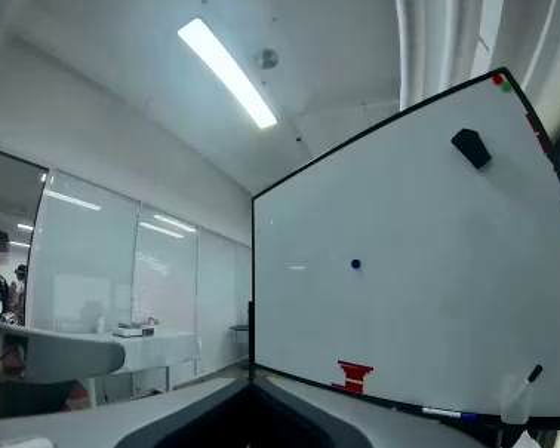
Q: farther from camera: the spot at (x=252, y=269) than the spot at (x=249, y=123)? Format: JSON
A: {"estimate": false}
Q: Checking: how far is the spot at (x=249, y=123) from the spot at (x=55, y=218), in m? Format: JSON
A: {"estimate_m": 2.48}
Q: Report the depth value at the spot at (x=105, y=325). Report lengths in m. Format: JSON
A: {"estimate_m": 1.77}
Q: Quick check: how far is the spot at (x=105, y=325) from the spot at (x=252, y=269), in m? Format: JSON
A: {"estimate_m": 1.95}
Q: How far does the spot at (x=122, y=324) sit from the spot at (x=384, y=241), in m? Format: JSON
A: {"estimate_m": 2.39}
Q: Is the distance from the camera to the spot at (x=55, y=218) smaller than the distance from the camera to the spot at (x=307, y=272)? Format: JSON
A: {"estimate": false}
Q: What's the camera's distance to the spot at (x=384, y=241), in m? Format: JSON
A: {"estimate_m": 0.70}
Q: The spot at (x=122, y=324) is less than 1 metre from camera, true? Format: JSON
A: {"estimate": false}
